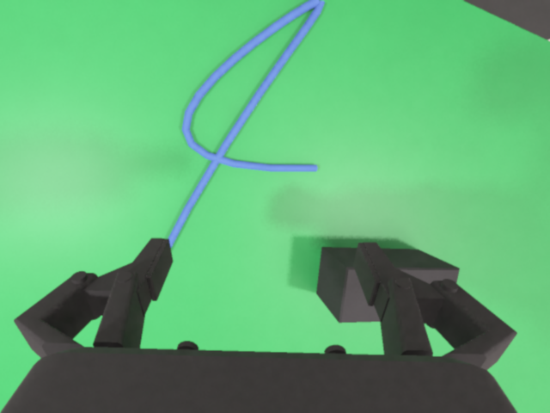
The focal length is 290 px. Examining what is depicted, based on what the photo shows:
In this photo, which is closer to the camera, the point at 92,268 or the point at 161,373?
the point at 161,373

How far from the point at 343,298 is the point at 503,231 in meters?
0.197

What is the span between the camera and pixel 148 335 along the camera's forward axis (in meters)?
0.236

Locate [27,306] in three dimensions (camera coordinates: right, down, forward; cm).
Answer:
(-18.8, 7.6, 21.0)

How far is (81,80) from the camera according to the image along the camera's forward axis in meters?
0.193

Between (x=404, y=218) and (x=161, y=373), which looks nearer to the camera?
(x=161, y=373)

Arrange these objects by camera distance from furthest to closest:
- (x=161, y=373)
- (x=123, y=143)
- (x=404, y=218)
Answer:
(x=404, y=218) → (x=123, y=143) → (x=161, y=373)

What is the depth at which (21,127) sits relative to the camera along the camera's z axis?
0.189 meters

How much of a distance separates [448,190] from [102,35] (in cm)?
30.5

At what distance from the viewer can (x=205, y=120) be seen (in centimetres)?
21.6

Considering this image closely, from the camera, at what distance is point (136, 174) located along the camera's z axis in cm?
21.2

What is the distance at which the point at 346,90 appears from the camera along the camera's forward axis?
0.778ft

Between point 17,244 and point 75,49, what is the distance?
144mm

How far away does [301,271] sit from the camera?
25.7cm

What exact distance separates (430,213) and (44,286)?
1.076ft

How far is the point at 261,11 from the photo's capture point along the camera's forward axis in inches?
8.34

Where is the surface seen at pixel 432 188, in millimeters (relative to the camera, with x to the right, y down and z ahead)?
(142, -17, 272)

